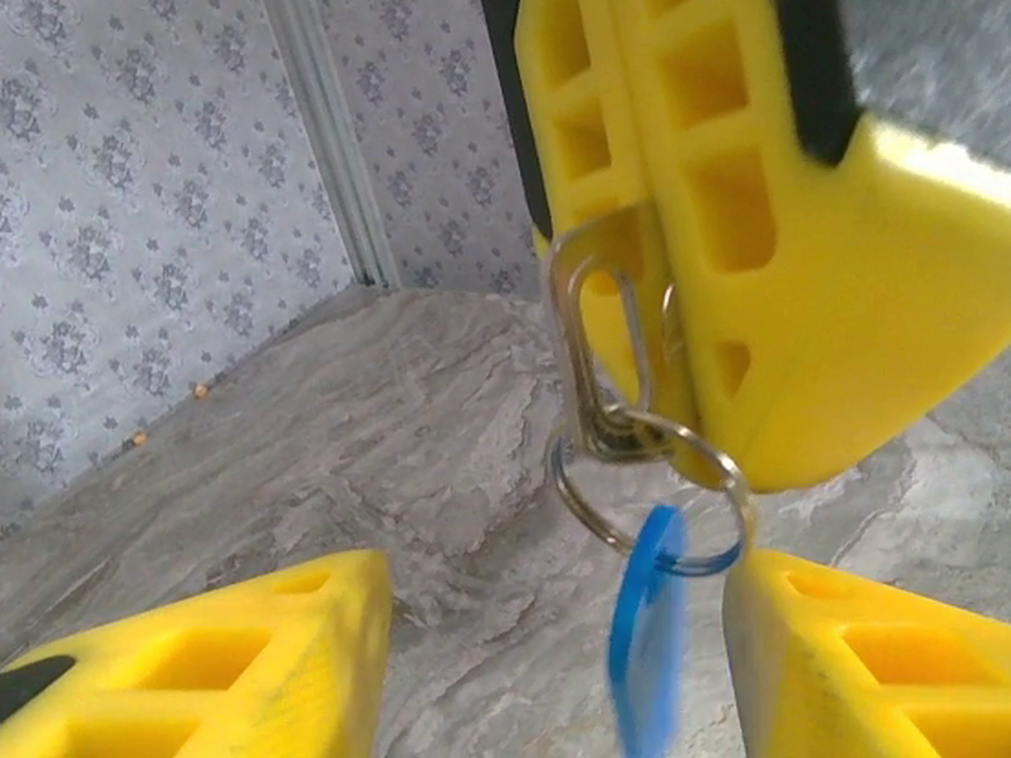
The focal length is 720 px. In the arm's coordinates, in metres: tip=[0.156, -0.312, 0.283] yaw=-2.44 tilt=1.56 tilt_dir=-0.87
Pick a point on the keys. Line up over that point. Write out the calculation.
Keys: at (645, 638)
Spot straight below the gripper: below the picture
Error right in the picture ≈ 0.011 m
Error up in the picture ≈ -0.009 m (measured in the arm's xy plane; from this camera angle, the point appears above the landing spot)
Picture right, in the arm's axes = (cos(yaw), sin(yaw)) = (cos(-2.44), sin(-2.44)) = (-0.764, -0.645)
Picture up, in the arm's axes = (-sin(yaw), cos(yaw)) = (0.645, -0.764)
Move = error right × picture right + error up × picture up = 0.011 × (-0.764, -0.645) + (-0.009) × (0.645, -0.764) = (-0.014, 0.000) m
Goal = tip + move = (0.156, -0.312) + (-0.014, 0.000) = (0.142, -0.312) m
Length of the move = √((-0.014)² + 0.000²) = 0.014 m
Lined up to begin with (within 0.02 m)? 0.014 < 0.02, so yes
